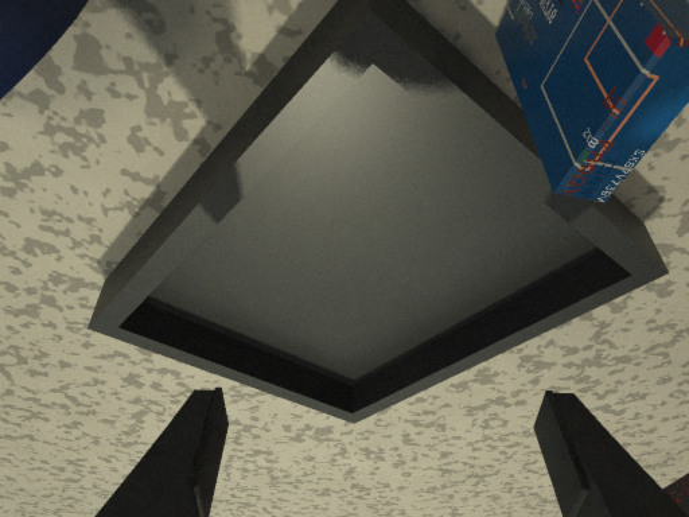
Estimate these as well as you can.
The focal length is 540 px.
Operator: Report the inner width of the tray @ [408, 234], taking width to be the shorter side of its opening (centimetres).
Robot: 11.3
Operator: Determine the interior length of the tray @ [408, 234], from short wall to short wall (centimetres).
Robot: 13.6
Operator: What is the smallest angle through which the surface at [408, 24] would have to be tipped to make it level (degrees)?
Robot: 90
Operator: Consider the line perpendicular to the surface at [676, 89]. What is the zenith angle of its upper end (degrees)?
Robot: 0
